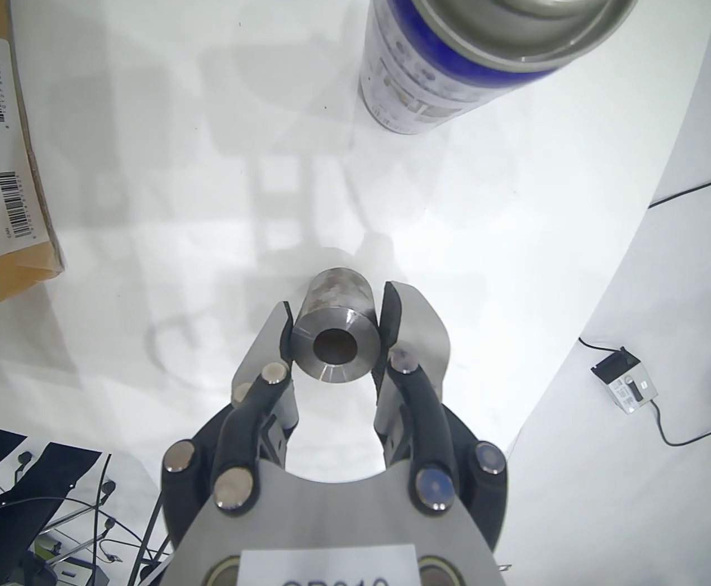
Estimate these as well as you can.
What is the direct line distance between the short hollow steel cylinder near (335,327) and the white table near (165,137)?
Straight line: 0.121 m.
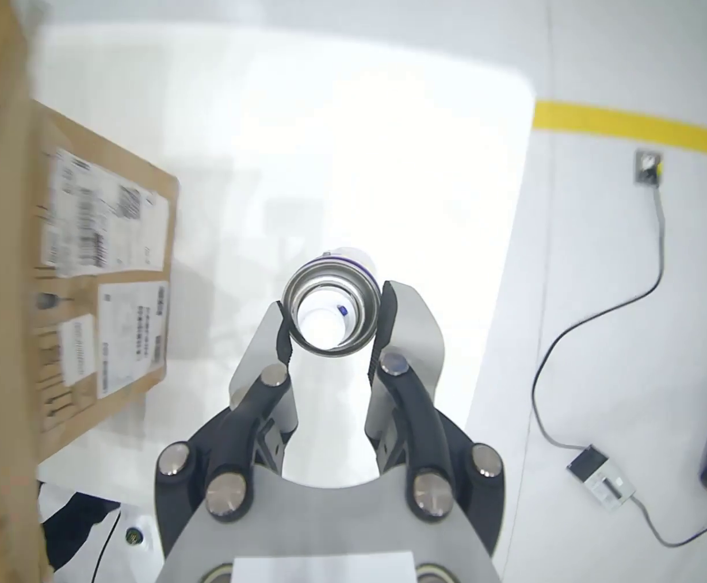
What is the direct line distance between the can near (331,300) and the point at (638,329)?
Straight line: 1.267 m.
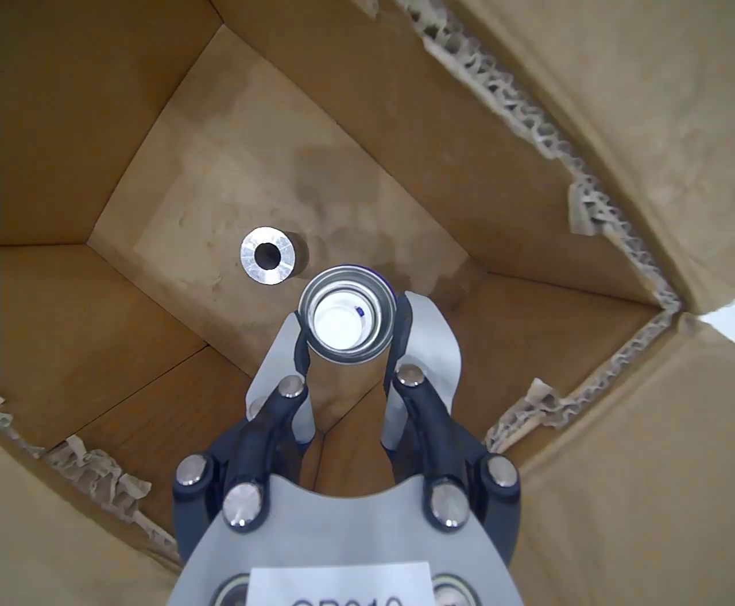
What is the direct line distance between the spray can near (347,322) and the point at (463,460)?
Straight line: 0.057 m.
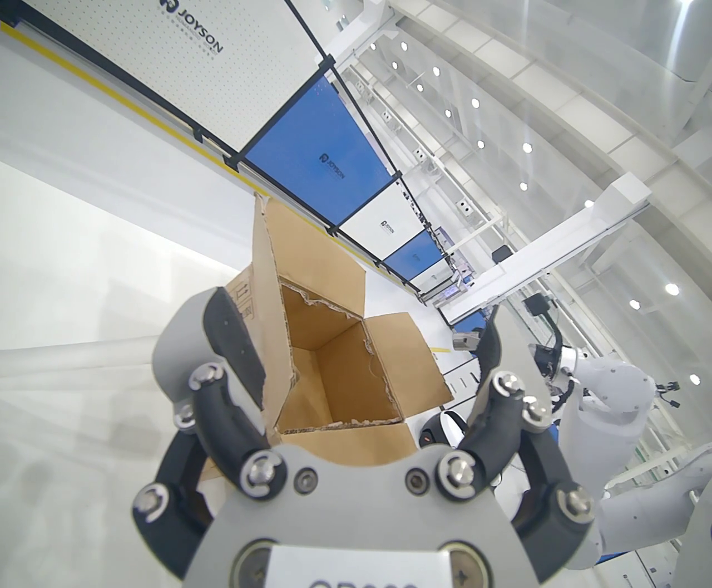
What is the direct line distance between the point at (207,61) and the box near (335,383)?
Straight line: 2.187 m.
